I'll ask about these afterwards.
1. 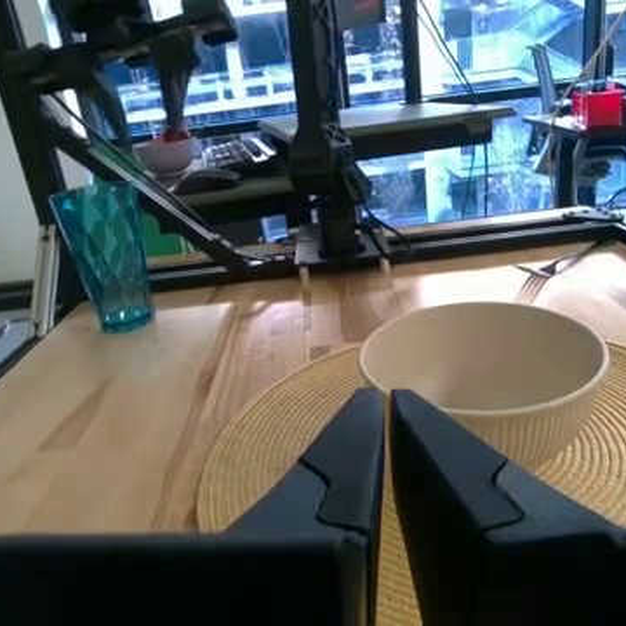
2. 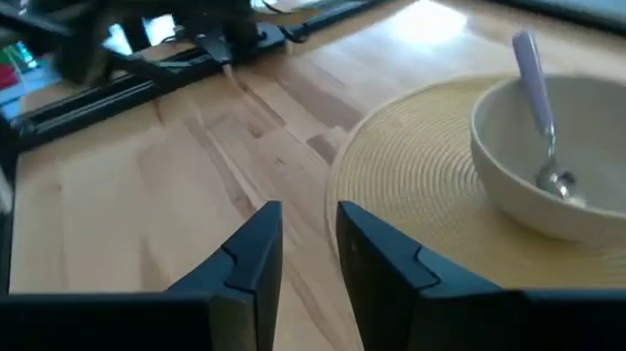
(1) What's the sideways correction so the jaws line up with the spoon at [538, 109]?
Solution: right: 19.9 cm
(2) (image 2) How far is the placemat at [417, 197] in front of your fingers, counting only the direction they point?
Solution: 19.0 cm
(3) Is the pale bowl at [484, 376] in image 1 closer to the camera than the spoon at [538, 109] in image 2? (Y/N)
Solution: N
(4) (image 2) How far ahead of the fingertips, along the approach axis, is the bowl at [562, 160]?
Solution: 18.1 cm
